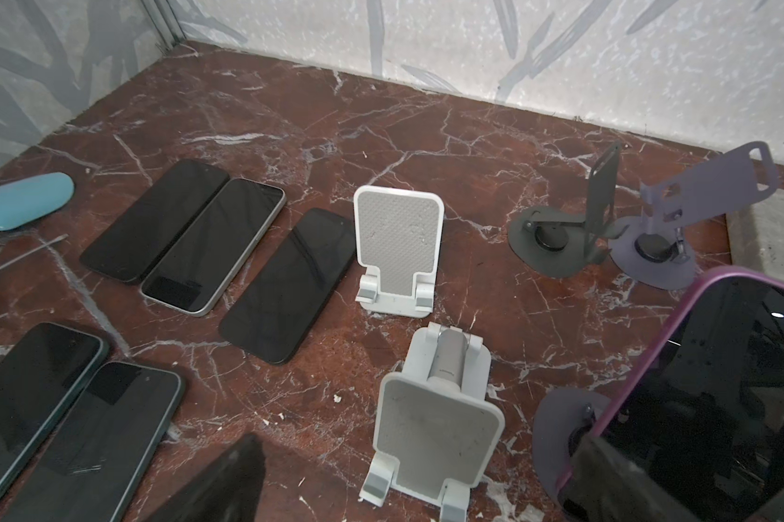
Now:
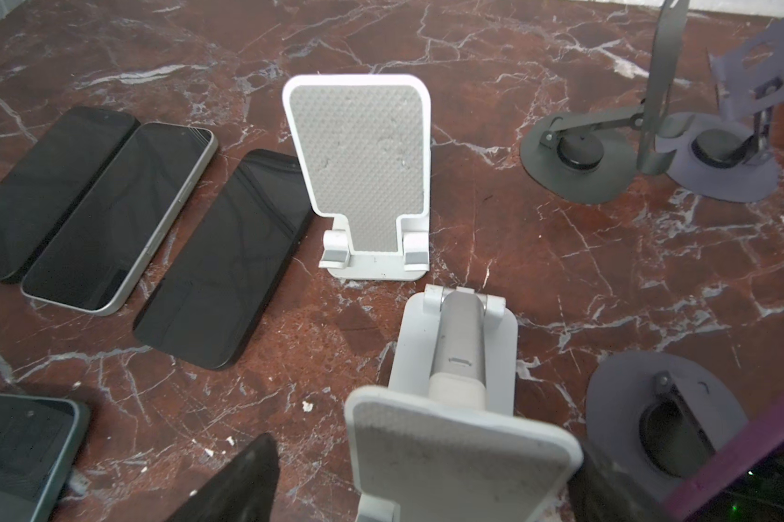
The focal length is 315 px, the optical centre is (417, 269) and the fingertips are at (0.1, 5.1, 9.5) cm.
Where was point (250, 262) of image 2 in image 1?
[305, 290]
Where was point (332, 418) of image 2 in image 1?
[354, 409]
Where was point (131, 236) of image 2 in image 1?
[220, 261]
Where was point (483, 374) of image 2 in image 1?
[460, 384]
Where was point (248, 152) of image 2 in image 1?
[308, 209]
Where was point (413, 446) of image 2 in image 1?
[414, 411]
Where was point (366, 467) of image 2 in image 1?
[385, 426]
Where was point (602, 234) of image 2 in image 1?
[560, 300]
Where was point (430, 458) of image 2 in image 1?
[424, 421]
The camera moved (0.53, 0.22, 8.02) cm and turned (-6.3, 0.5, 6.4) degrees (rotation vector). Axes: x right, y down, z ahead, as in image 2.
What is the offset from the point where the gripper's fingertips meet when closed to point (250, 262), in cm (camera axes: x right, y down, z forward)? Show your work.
In image 1: (305, 290)
Lens distortion: small
Corrected for the turn = (305, 290) rotated by (6.3, -0.5, -6.4) degrees = (303, 268)
Parallax in x = 303 - 250 = 53 px
Pixels from centre = 303 - 417 = -114 px
Depth = (focal length * move right - pixels from centre * move ahead) / parallax = (315 * 0.53 - (-114) * 8.02) / 53 = (166.95 - (-914.28)) / 53 = 1081.23 / 53 = 20.4 cm
Right of the camera = (x - centre x) * depth / focal length = (250 - 417) * 20.4 / 315 = -10.8 cm
Down from the camera = (y - centre y) * depth / focal length = (262 - 269) * 20.4 / 315 = -0.5 cm
Offset = (right, down, depth) - fingertips = (-10.8, -0.5, 20.4) - (0.1, 5.1, 9.5) = (-10.9, -5.6, 10.9) cm
Between the fingers? no
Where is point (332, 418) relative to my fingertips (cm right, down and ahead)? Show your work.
In image 1: (354, 409)
Lens distortion: small, but non-square pixels can throw off triangulation
Depth ≈ 17.1 cm
Right of the camera ≈ -4.6 cm
Down from the camera ≈ 7.6 cm
Offset = (right, down, depth) - fingertips = (-4.6, 7.6, 17.1) - (0.1, 5.1, 9.5) = (-4.7, 2.5, 7.6) cm
Between the fingers? no
